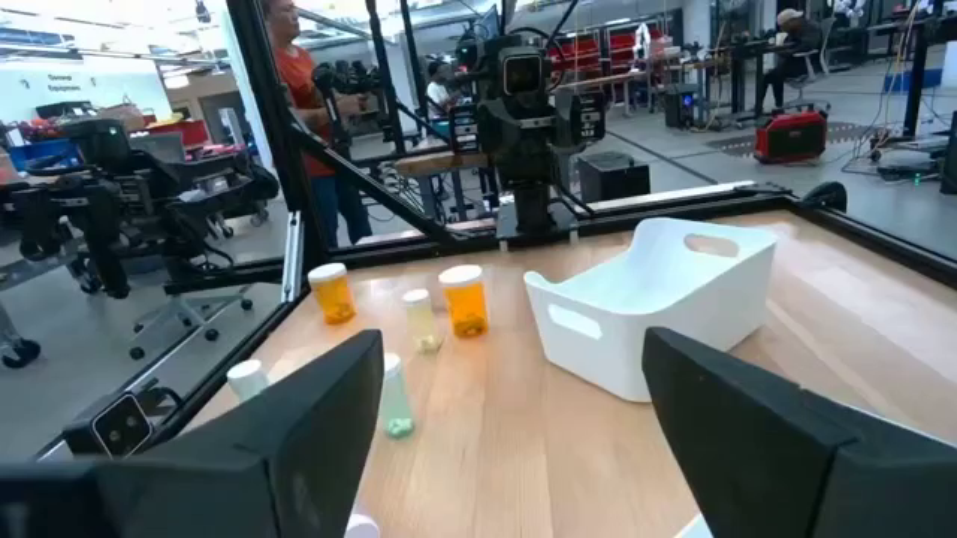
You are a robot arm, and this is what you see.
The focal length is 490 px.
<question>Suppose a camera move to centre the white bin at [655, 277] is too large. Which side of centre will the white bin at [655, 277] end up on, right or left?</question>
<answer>left</answer>
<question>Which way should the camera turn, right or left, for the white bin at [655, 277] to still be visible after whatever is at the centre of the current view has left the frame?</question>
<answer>right</answer>
